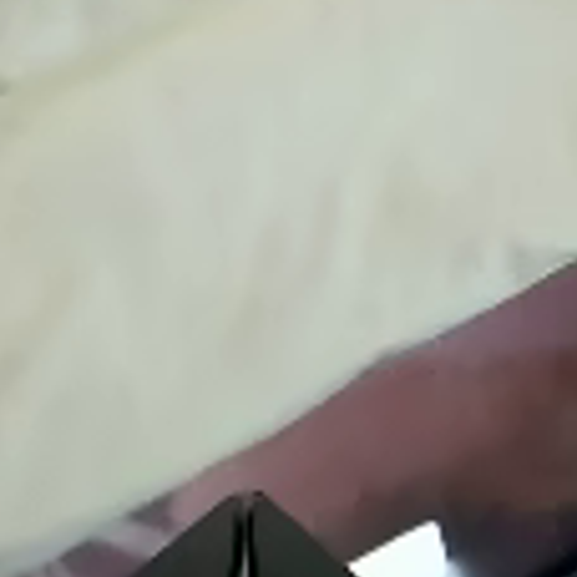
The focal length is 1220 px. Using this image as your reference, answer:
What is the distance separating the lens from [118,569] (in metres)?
0.34

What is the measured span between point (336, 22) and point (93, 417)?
0.400 ft

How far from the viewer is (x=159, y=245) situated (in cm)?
31.3

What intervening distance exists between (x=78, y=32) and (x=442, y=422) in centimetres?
16.9

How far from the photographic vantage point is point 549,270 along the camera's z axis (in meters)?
0.39

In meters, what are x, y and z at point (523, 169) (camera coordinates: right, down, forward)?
(0.070, -0.035, 0.369)

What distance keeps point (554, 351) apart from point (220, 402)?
0.400 ft

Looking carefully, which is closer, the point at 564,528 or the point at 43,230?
the point at 43,230

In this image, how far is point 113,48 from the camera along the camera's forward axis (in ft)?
0.97

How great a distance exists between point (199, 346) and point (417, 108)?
90 mm

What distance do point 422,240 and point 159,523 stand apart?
0.366 ft

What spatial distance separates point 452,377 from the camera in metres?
0.38

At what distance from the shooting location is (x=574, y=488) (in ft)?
1.38

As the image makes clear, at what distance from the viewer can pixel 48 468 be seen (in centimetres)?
31.4

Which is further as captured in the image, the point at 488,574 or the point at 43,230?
the point at 488,574

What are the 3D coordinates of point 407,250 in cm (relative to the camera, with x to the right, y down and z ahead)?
(3.4, -1.1, 35.6)

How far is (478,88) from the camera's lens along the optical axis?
35.3 cm

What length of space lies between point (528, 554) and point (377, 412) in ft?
0.30

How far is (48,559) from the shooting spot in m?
0.32

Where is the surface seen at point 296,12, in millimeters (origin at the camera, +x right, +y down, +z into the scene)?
(2, -71, 318)
